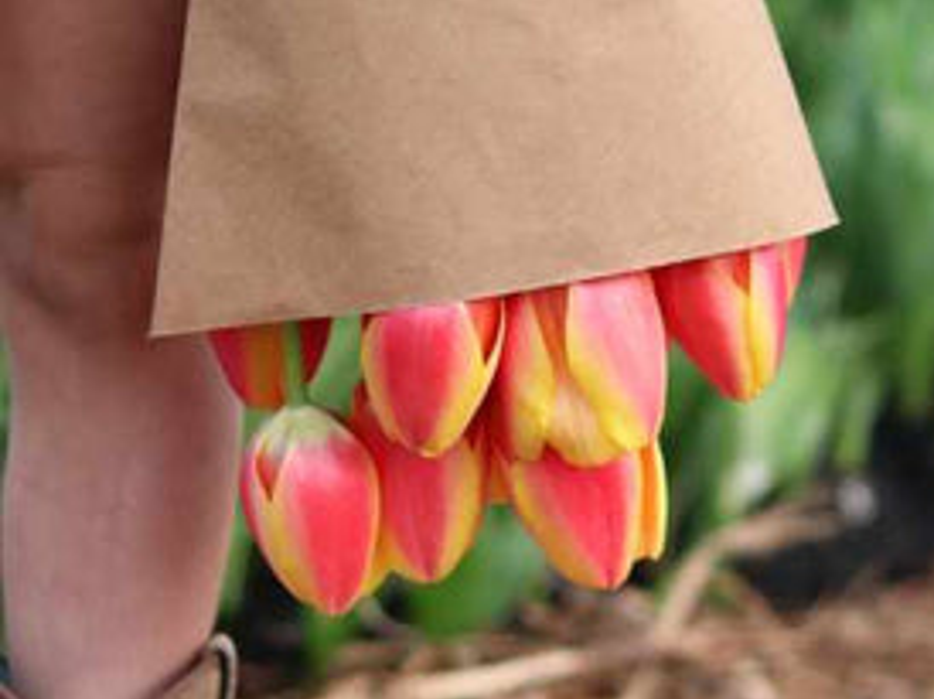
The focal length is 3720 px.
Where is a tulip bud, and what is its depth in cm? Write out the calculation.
Position in the image: (315, 506)
Opposite edges: (291, 407), (339, 612)
Apparent size = √((339 - 291)² + (612 - 407)²) = 211 px
True size ≈ 6.0 cm
Depth = focal length · true size / apparent size = 3720 · 6.0 / 211 = 105.8 cm
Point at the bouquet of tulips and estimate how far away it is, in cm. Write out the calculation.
Position in the image: (492, 424)
Opposite edges: (247, 506), (785, 322)
Apparent size = √((785 - 247)² + (506 - 322)²) = 569 px
True size ≈ 16.3 cm
Depth = focal length · true size / apparent size = 3720 · 16.3 / 569 = 106.6 cm
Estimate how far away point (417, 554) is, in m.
1.076
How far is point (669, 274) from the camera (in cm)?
107.2
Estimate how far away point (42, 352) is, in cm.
116.0
